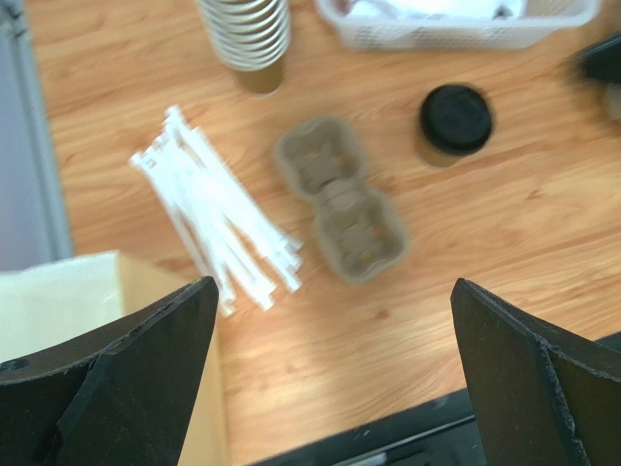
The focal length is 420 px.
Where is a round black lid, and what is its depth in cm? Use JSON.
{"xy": [455, 114], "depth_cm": 47.3}
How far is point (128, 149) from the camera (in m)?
0.553
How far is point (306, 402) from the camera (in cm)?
50.1
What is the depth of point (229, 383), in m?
0.501
